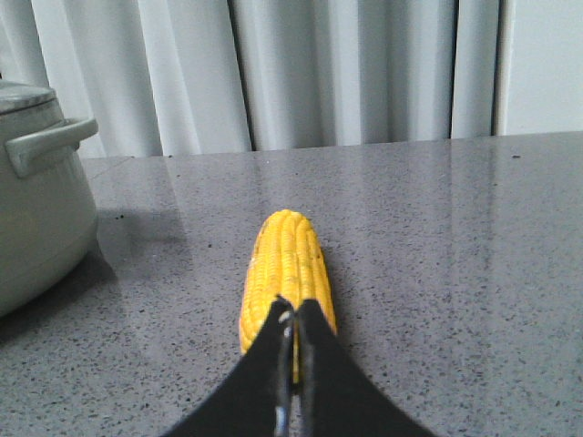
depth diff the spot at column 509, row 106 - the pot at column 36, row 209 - 0.310 m
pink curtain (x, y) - not in view
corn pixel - column 284, row 264
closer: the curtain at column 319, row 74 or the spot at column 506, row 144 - the spot at column 506, row 144
